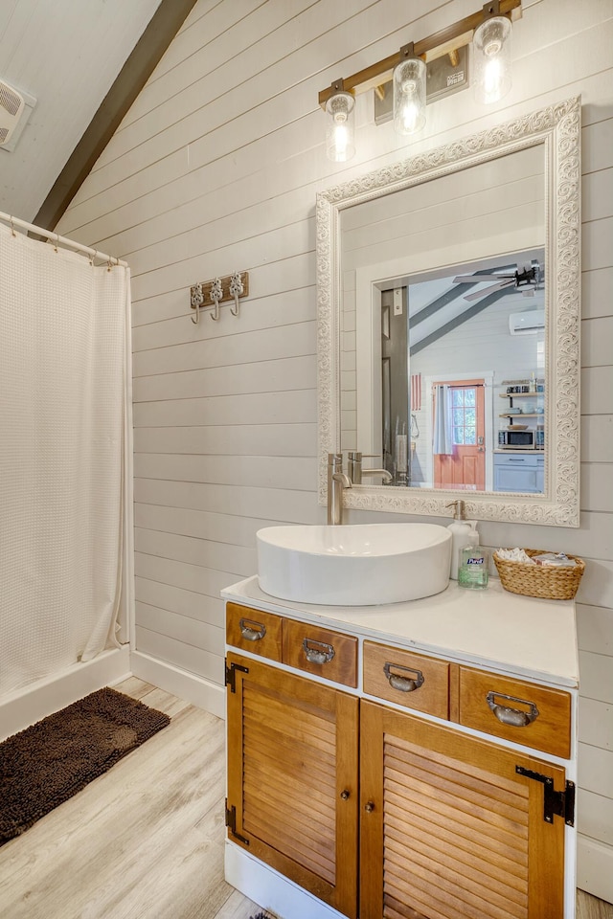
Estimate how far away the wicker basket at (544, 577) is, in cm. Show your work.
Endpoints: (492, 558), (584, 572)
True size ≈ 22.3 cm
Size in pixels = sqrt((584 - 492)^2 + (572 - 558)^2) = 93 px
Focal length ≈ 460 px
Distance = focal length * true size / size in pixels = 460 * 22.3 / 93 = 110.3 cm
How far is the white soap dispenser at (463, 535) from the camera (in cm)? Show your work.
Endpoints: (452, 502), (456, 580)
True size ≈ 21.5 cm
Size in pixels = sqrt((456 - 452)^2 + (580 - 502)^2) = 78 px
Distance = focal length * true size / size in pixels = 460 * 21.5 / 78 = 126.8 cm
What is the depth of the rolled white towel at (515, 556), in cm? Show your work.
Endpoints: (495, 554), (533, 559)
True size ≈ 9.9 cm
Size in pixels = sqrt((533 - 495)^2 + (559 - 554)^2) = 38 px
Distance = focal length * true size / size in pixels = 460 * 9.9 / 38 = 119.8 cm
